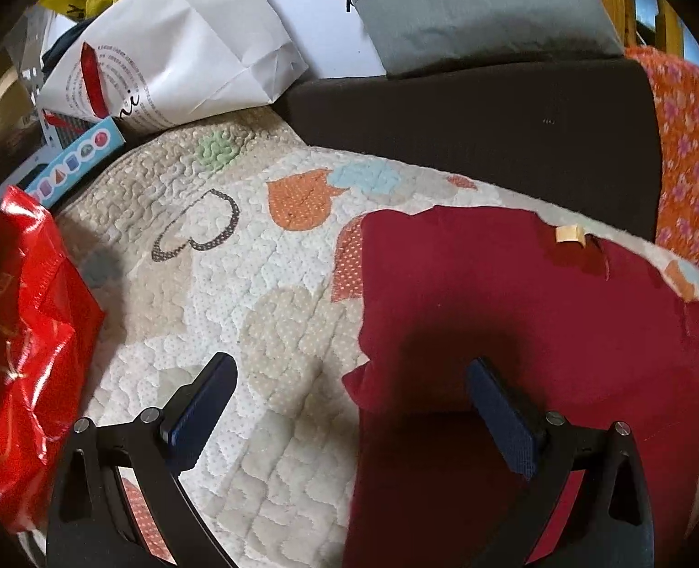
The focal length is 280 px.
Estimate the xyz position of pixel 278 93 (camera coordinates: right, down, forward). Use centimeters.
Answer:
(-11.0, -29.3, 35.3)

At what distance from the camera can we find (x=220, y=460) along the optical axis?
0.463 feet

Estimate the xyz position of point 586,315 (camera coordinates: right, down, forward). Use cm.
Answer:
(19.6, 2.6, 17.1)

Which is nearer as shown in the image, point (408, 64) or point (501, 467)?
point (501, 467)

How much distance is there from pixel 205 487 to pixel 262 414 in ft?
0.22

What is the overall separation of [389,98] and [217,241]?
11.22 inches

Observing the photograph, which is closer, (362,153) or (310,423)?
(310,423)

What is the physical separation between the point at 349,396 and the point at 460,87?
1.182 feet

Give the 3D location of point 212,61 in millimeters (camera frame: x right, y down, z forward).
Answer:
(-193, -311, 268)

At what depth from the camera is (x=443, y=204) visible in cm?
27.5

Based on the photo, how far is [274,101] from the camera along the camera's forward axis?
35.3 cm

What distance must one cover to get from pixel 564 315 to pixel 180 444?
245 millimetres

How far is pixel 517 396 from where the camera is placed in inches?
2.99

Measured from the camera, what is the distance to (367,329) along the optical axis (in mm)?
174

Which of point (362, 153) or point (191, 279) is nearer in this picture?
point (191, 279)

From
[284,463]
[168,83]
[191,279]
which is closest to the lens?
[284,463]

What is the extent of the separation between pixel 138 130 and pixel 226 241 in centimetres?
29.5

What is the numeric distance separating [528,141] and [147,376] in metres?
0.47

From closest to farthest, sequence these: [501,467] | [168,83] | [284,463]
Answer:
[501,467] → [284,463] → [168,83]

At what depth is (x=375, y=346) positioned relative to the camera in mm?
165

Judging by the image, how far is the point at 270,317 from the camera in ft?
0.68

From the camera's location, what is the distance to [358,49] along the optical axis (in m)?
0.37

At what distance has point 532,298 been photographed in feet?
0.59
